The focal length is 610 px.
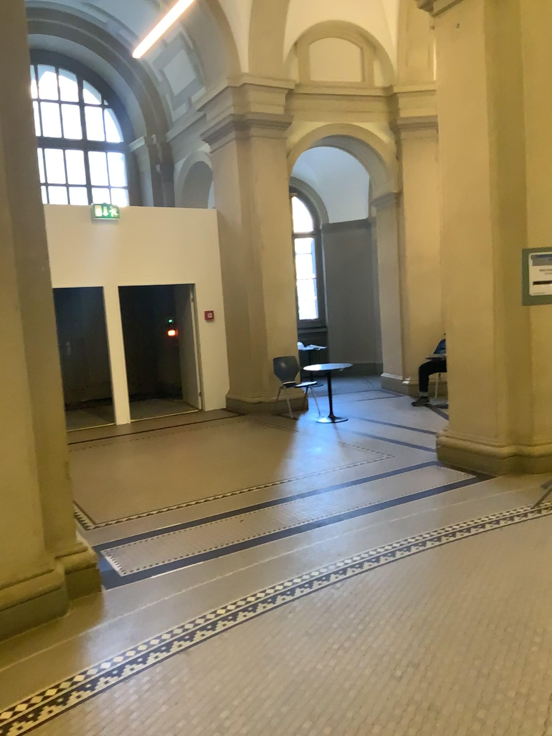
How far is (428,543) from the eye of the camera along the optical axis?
3.81 meters

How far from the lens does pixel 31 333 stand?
3193 mm

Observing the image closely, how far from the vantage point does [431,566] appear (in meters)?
3.48

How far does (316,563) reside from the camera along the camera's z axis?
3.62 metres

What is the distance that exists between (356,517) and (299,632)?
1561mm

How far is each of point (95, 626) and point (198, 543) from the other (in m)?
1.08

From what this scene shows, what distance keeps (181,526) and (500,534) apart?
2.16m

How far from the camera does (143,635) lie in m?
2.93

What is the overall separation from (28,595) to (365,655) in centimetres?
170

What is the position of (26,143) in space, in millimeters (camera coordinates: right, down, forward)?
(-1350, -1172, 3311)

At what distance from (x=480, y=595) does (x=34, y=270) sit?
2889 mm

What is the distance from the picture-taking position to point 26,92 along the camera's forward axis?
3.34 metres

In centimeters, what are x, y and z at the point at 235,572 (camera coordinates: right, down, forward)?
(-23, 124, 357)

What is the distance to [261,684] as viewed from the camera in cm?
249

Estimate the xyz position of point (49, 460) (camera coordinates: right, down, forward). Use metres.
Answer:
(-1.23, 0.54, 3.31)

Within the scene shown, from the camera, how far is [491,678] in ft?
8.00

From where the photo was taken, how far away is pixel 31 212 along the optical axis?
3299 millimetres
